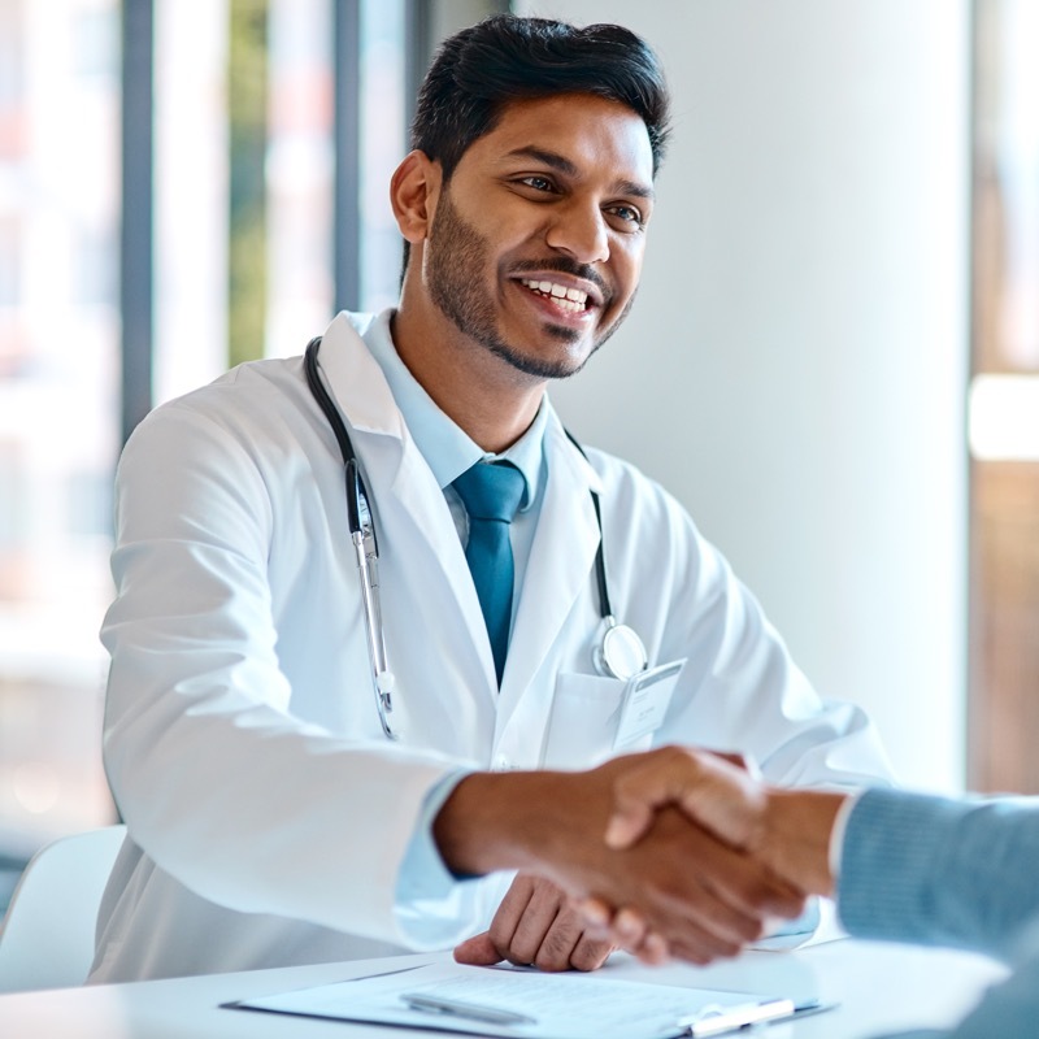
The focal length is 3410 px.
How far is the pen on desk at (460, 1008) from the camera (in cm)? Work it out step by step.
Edge pixels: (401, 998), (535, 1022)
Actual span ≈ 7.3 cm
Apparent span = sqrt((535 - 401)^2 + (1022 - 998)^2) = 136 px
Distance from the camera = focal length * actual span / apparent span = 3410 * 7.3 / 136 = 183.0 cm
